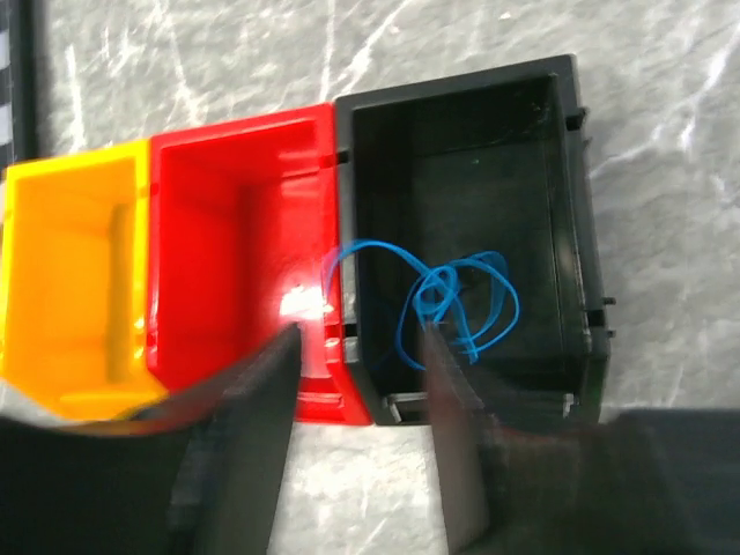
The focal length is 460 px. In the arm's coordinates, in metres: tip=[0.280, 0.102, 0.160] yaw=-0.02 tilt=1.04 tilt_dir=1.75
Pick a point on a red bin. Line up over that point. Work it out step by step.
Red bin: at (231, 197)
Where the gripper would land: (446, 333)
Offset right in the picture ~ -0.149 m
Offset up in the picture ~ 0.096 m
Picture right, in the arm's axes = (cos(yaw), sin(yaw)) = (cos(-0.02), sin(-0.02)) = (1.000, -0.020)
Picture up, in the arm's axes = (-sin(yaw), cos(yaw)) = (0.020, 1.000)
Move = offset right * picture right + offset up * picture up = -0.149 * (1.000, -0.020) + 0.096 * (0.020, 1.000) = (-0.147, 0.099) m
Goal = tip + move = (0.280, 0.102) + (-0.147, 0.099) = (0.133, 0.201) m
Length of the move = sqrt((-0.147)**2 + 0.099**2) = 0.177 m
Already lined up (within 0.02 m)? 0.177 >= 0.02, so no
